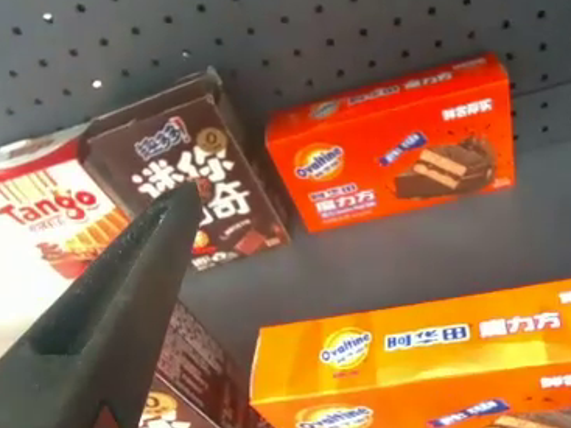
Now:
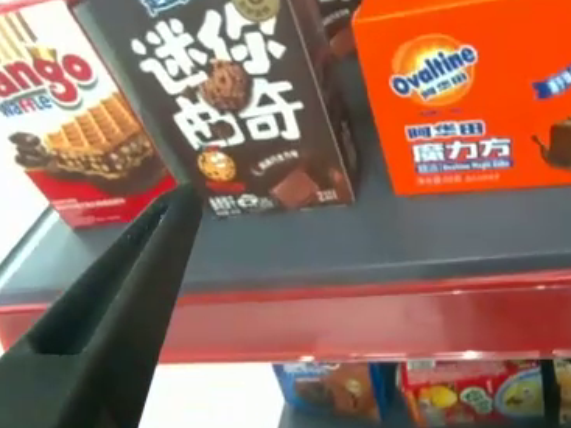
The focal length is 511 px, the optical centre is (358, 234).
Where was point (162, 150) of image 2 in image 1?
out of view
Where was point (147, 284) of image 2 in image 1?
on the gripper
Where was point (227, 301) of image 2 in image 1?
out of view
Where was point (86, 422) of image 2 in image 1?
on the gripper
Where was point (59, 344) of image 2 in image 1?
on the gripper
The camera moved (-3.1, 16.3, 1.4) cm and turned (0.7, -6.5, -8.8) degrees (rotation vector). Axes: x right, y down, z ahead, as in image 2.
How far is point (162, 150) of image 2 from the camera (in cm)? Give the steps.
Same point in image 1: out of view, so can't triangulate
Depth ~ 27.4 cm
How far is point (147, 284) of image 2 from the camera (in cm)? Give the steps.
Same point in image 1: it moves with the camera, so can't triangulate
Depth ~ 9.6 cm
